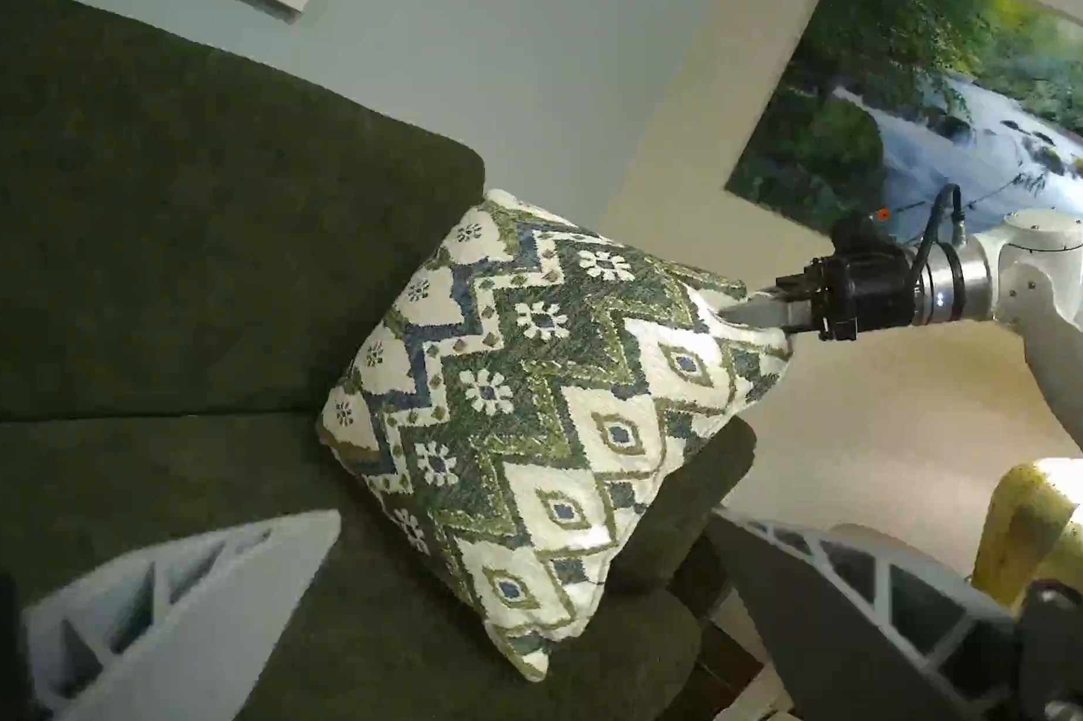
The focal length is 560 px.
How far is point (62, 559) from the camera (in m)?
0.399
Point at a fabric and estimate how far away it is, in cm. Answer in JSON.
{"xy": [49, 208], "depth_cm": 48.8}
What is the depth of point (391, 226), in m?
0.823
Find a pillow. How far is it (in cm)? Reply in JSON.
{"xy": [547, 369], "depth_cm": 53.6}
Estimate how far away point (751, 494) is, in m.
1.630
